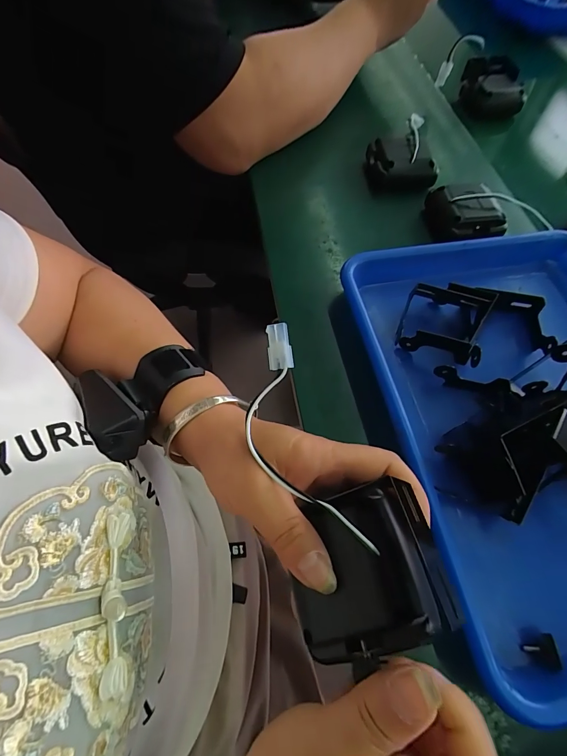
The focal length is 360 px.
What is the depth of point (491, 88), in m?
0.469
